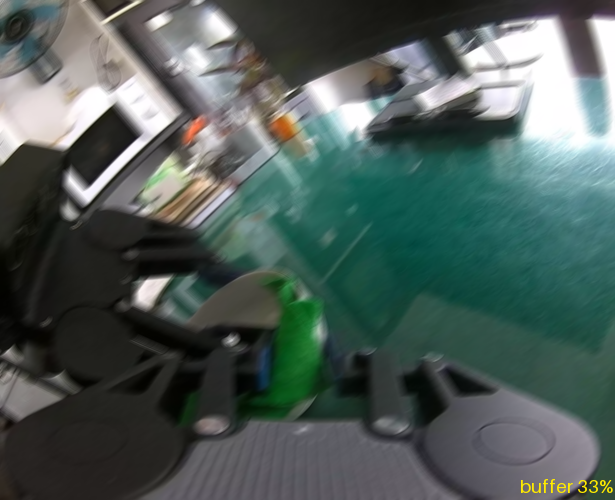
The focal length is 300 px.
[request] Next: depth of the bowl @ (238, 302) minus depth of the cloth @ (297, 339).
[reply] Approx. 9 centimetres
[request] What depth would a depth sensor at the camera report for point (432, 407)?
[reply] Approx. 7 centimetres
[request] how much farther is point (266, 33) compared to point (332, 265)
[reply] Approx. 14 centimetres
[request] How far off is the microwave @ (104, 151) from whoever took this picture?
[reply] Approx. 87 centimetres
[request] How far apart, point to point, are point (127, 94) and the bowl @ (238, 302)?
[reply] Approx. 104 centimetres
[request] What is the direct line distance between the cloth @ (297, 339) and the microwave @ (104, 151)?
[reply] Approx. 112 centimetres
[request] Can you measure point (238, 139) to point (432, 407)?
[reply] Approx. 65 centimetres
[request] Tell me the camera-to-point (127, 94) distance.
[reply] Approx. 83 centimetres
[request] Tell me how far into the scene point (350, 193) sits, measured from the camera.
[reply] Approx. 33 centimetres
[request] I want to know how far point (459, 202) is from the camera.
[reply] Approx. 22 centimetres
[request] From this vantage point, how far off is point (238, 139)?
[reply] Approx. 62 centimetres
